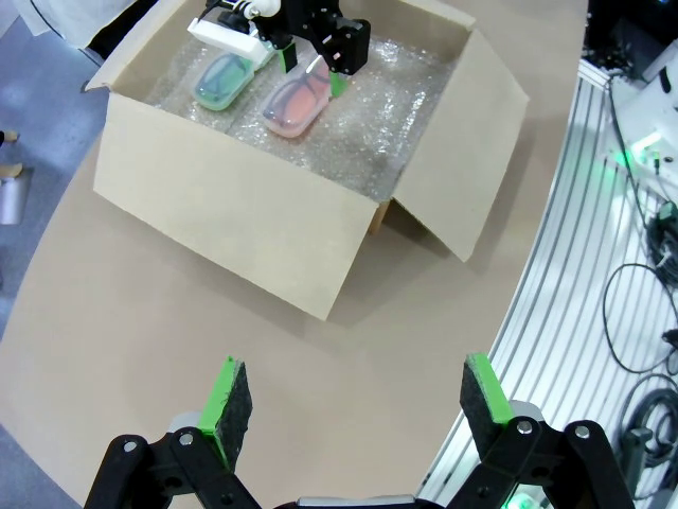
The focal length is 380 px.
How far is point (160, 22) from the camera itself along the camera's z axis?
39.4cm

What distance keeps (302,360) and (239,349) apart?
0.070 m

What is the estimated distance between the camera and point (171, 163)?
1.240ft

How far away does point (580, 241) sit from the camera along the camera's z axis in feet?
1.854

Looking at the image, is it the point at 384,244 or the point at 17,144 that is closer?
the point at 384,244

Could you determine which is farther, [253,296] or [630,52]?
[630,52]

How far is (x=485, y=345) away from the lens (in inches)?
15.65

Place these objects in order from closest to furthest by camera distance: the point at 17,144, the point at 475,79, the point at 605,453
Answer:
the point at 605,453, the point at 475,79, the point at 17,144

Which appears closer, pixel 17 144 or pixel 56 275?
pixel 56 275

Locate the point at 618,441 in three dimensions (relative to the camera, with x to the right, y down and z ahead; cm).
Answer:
(48.5, 31.4, 48.5)

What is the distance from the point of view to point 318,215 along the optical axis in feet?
1.156

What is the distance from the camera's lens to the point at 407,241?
0.422m

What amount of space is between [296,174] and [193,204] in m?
0.119

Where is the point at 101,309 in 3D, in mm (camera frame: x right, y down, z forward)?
(-295, 61, 412)

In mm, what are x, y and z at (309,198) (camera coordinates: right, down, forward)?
(-27, -57, 351)

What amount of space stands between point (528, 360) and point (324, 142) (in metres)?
0.432

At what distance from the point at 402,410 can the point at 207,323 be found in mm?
233

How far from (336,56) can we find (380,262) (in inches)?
8.83

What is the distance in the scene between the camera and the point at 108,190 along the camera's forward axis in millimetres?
402

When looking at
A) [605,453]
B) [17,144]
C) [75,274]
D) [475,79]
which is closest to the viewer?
[605,453]

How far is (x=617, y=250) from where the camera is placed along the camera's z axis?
56.1cm

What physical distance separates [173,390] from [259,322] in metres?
0.131

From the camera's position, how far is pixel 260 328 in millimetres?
406
